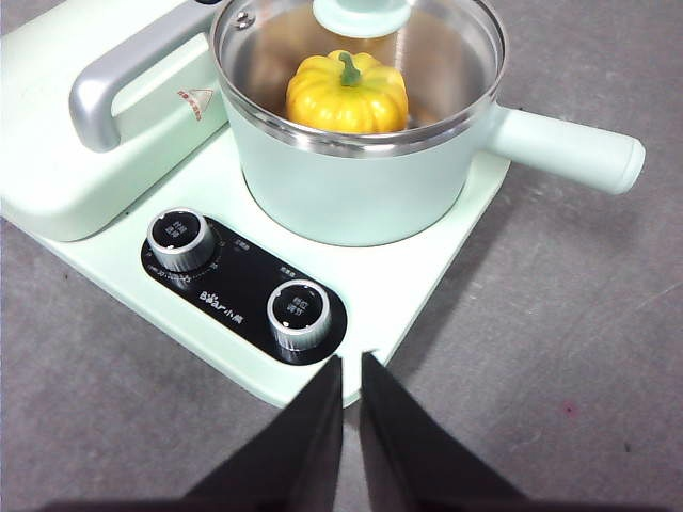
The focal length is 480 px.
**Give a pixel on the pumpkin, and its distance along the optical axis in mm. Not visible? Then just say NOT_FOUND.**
(347, 93), 293mm

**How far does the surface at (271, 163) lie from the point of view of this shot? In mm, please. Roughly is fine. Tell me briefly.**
The distance from the camera to the surface at (271, 163) is 255mm.

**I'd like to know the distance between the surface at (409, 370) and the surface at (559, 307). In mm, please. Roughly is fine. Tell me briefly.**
As the crow flies, the surface at (409, 370) to the surface at (559, 307) is 118mm.

